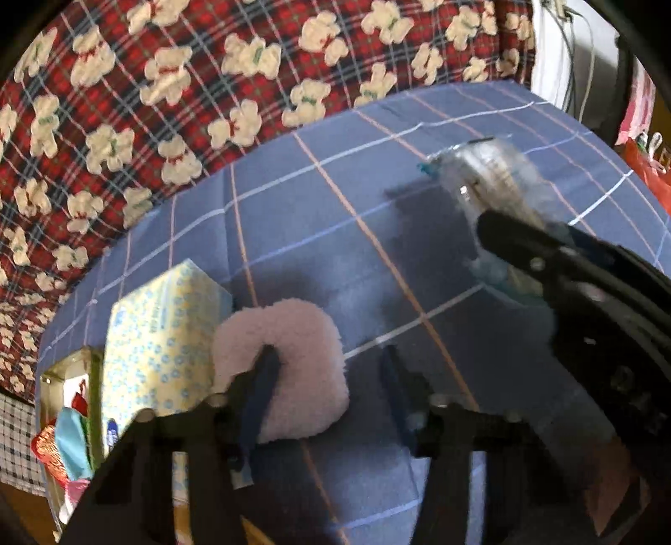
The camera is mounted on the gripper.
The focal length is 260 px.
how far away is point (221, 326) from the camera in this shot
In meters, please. about 0.129 meters
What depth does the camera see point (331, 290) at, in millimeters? about 161 millimeters
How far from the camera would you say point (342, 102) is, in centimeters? about 28.6 centimeters
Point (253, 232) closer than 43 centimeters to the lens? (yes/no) yes
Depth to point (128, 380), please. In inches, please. about 4.0 inches
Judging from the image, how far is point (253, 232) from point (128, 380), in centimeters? about 15.0 centimeters
